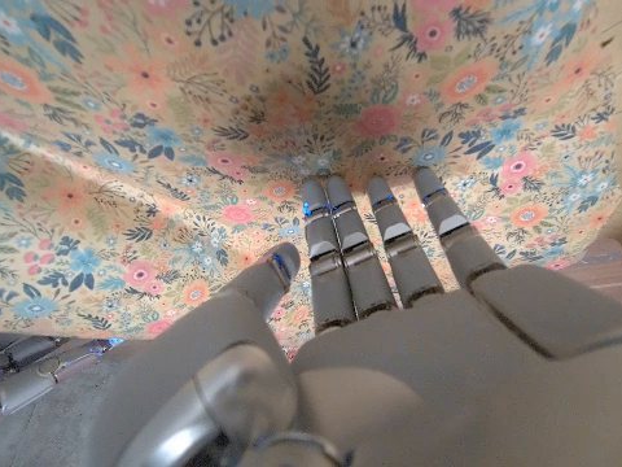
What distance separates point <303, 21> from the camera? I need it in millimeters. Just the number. 96
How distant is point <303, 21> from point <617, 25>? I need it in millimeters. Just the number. 116
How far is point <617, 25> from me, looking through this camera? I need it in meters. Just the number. 0.099
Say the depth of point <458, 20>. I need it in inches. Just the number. 3.7
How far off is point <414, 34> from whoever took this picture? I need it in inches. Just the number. 3.9
